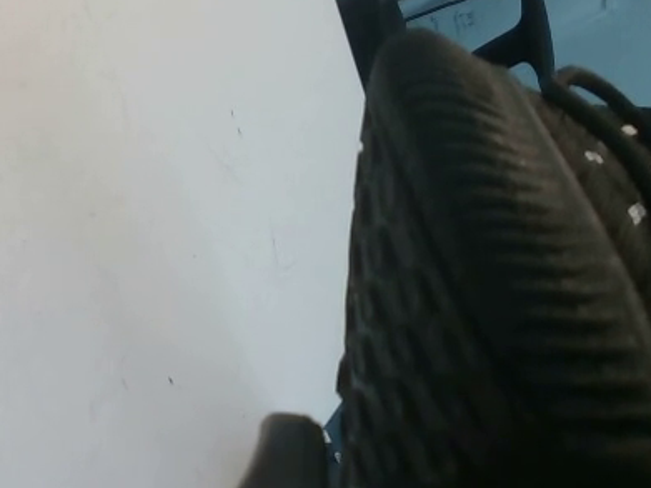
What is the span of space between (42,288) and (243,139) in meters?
0.201

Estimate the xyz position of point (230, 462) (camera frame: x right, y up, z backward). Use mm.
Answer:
(-46, -106, -486)

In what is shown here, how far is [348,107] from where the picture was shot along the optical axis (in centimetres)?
71.1

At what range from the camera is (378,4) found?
1210 mm

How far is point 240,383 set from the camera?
50.8 cm

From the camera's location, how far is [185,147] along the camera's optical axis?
50.7 centimetres

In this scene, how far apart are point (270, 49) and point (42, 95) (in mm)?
226

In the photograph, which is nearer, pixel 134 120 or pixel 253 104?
pixel 134 120

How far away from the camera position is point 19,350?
14.66 inches

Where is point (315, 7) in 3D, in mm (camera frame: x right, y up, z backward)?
(-7, 159, -691)

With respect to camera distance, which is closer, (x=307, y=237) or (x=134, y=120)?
(x=134, y=120)

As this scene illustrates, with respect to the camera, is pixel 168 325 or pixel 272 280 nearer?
pixel 168 325

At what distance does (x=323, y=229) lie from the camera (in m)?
0.635

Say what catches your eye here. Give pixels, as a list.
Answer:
- shoe (525, 367)

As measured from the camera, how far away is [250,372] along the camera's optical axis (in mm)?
519

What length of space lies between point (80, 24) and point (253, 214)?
0.497 feet

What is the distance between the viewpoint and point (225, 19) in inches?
22.55

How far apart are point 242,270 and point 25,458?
0.193 meters
